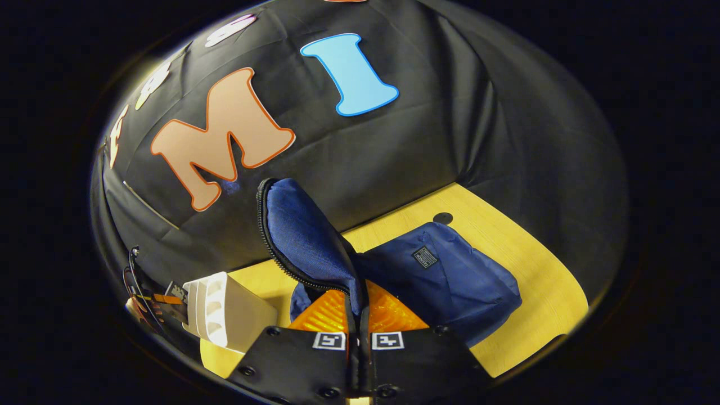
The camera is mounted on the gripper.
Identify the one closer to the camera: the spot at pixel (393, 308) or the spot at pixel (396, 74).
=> The spot at pixel (393, 308).
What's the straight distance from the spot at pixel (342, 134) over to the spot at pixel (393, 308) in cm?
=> 37.8 cm.
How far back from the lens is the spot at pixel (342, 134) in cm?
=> 36.5 cm.
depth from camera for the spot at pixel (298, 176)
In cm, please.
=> 40.2 cm.
